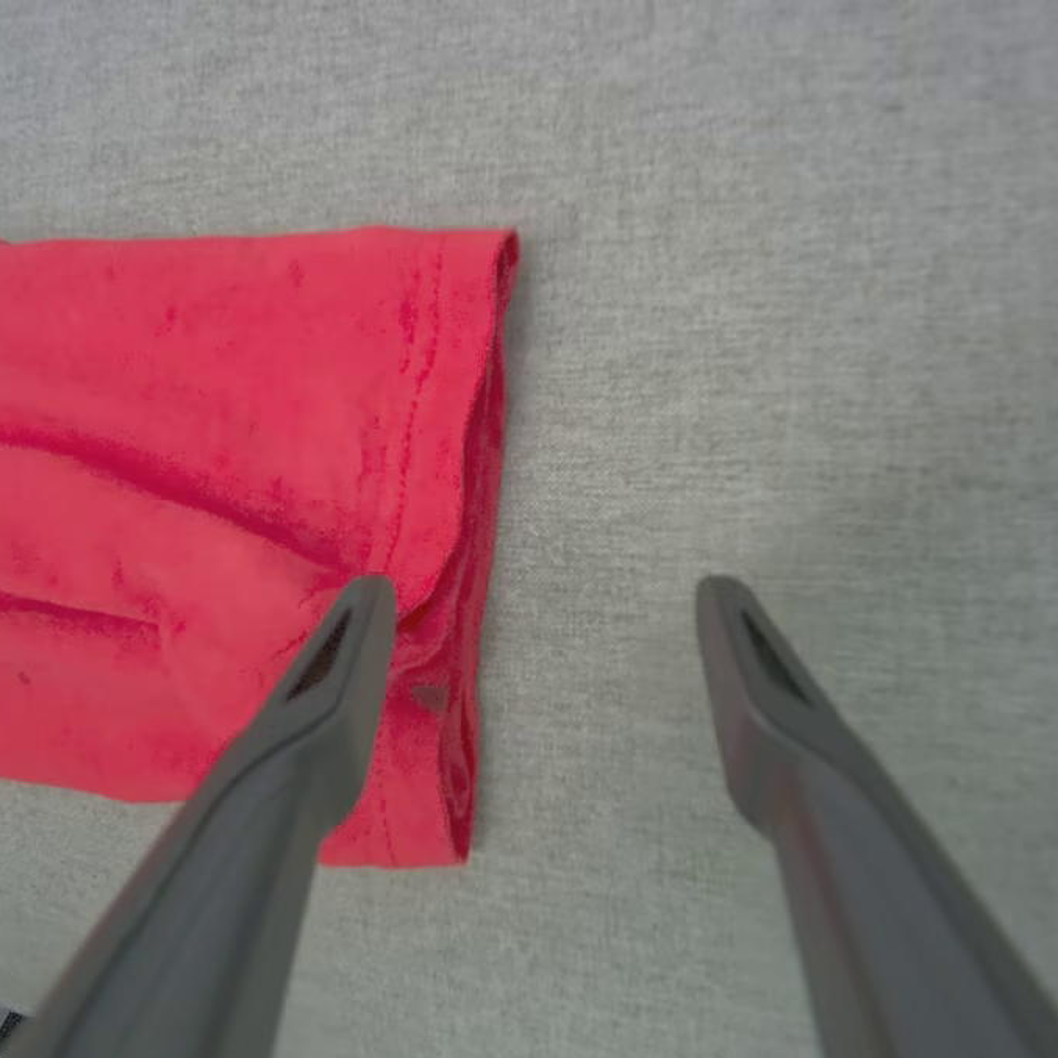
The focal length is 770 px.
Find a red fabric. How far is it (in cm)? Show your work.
Location: (5, 478)
Edges: (18, 776), (26, 244)
Size in the image = sqrt((26 - 18)**2 + (776 - 244)**2) = 532 px
Physical size ~ 13.5 cm
Distance = focal length * physical size / size in the image = 770 * 13.5 / 532 = 19.5 cm
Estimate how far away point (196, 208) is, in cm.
17.8
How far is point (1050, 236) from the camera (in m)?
0.131
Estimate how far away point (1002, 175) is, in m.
0.133
